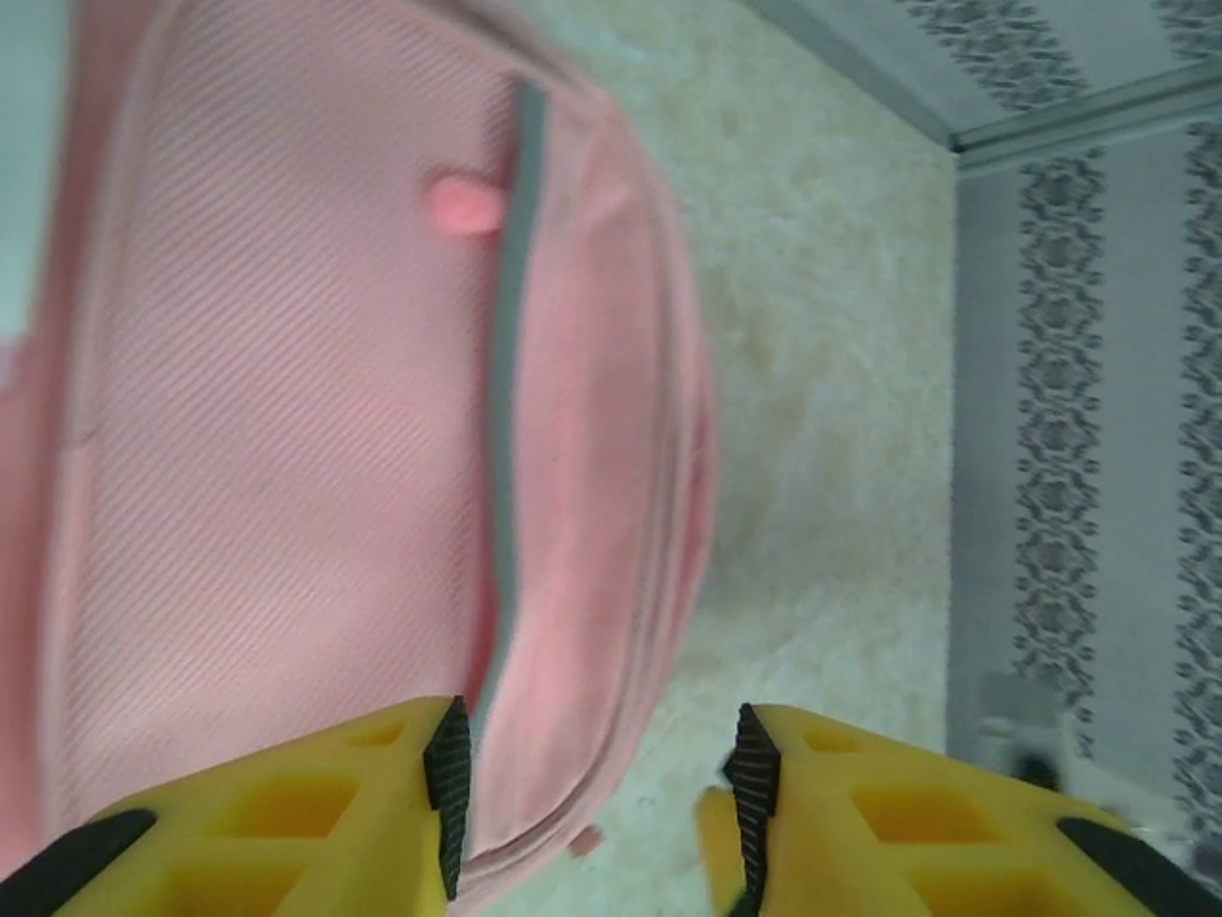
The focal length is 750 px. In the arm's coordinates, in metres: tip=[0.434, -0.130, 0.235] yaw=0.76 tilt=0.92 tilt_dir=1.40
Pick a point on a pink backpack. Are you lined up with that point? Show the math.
Pink backpack: pixel (358, 434)
Spot straight below the gripper: (123, 586)
Gap right in the picture ~ 0.035 m
Gap up in the picture ~ 0.047 m
Picture right, in the arm's axes = (cos(yaw), sin(yaw)) = (cos(0.76), sin(0.76)) = (0.725, 0.689)
Picture up, in the arm's axes = (-sin(yaw), cos(yaw)) = (-0.689, 0.725)
Move = gap right * picture right + gap up * picture up = 0.035 * (0.725, 0.689) + 0.047 * (-0.689, 0.725) = (-0.007, 0.058) m
Goal = tip + move = (0.434, -0.130) + (-0.007, 0.058) = (0.427, -0.072) m
Distance to move = sqrt((-0.007)**2 + 0.058**2) = 0.058 m
Lined up (within 0.02 m)? 0.058 >= 0.02, so no
